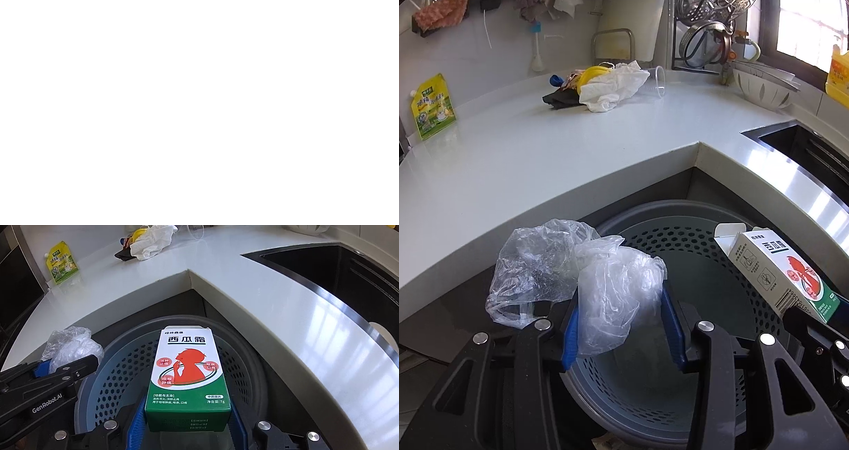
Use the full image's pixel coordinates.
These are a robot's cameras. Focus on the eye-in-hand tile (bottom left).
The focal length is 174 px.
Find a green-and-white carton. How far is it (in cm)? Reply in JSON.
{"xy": [189, 377], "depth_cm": 11.6}
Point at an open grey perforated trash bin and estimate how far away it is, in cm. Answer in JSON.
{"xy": [118, 374], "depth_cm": 30.6}
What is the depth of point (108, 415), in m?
0.274
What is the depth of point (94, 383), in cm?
25.8
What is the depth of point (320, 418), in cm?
9.6
